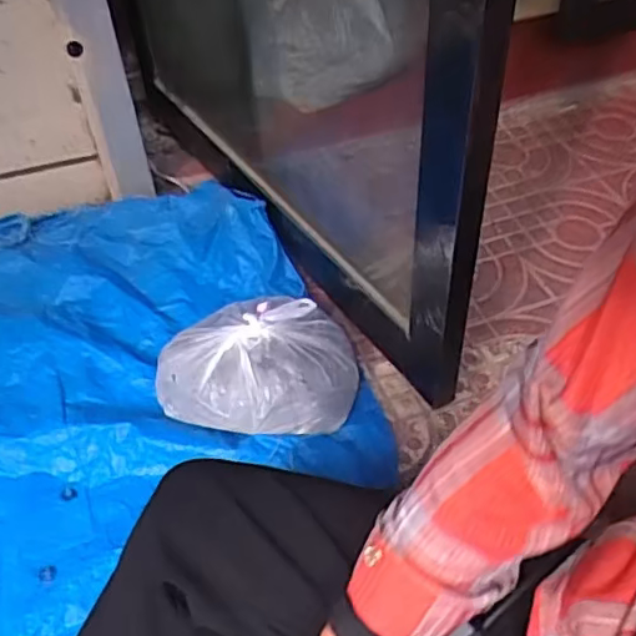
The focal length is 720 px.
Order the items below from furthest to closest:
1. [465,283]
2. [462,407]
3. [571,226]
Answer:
[571,226], [462,407], [465,283]

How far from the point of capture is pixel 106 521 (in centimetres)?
92.4

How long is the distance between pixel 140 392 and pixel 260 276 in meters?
0.277

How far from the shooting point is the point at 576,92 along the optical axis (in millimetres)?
1701

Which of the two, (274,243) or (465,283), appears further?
(274,243)

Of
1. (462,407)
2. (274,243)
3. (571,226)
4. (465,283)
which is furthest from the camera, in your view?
(571,226)

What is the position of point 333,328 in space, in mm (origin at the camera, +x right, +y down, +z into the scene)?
(23, 16, 1063)

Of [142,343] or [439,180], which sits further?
[142,343]

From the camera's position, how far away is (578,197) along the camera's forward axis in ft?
4.657

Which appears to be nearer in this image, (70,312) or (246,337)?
(246,337)

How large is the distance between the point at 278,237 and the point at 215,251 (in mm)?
128

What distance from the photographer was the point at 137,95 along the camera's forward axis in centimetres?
165.5

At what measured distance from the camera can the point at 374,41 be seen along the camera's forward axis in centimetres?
164.9

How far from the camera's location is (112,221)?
1.280 metres

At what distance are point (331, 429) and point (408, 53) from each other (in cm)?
107.5

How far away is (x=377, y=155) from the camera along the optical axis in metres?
1.553

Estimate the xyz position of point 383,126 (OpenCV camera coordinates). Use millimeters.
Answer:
(157, -457, 1735)

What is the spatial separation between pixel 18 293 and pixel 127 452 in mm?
386

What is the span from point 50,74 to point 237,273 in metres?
0.427

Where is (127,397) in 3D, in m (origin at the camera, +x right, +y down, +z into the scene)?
(-0.272, 0.113, 1.032)

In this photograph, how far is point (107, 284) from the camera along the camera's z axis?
47.51 inches

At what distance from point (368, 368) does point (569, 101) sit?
97.0 centimetres

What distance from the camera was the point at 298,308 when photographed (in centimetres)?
104.8
